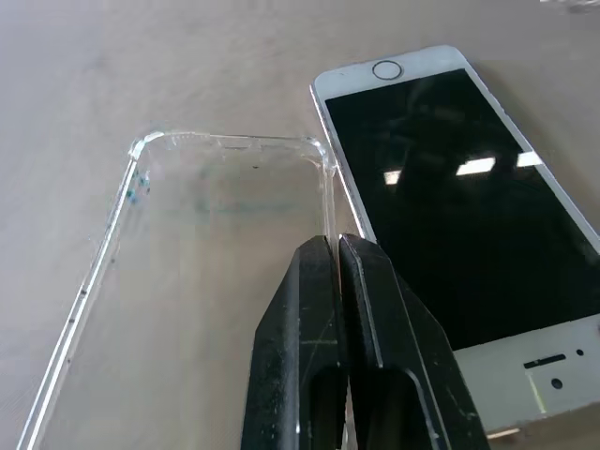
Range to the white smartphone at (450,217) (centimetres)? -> approximately 10.4 centimetres
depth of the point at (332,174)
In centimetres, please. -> approximately 12.5 centimetres
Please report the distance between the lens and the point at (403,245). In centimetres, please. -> approximately 10.0 centimetres
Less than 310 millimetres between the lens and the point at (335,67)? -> yep
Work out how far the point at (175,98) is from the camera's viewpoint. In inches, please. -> approximately 5.7 inches
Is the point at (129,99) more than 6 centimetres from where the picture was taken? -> yep
